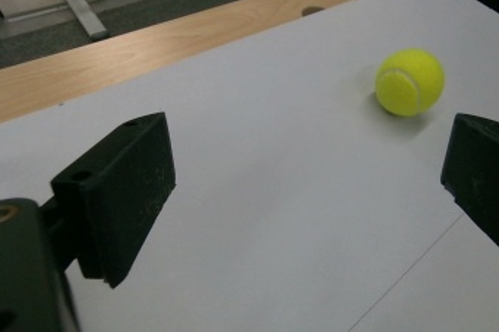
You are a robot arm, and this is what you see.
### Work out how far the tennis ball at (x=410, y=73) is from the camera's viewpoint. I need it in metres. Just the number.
0.295

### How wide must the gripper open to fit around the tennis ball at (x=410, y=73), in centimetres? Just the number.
6.2

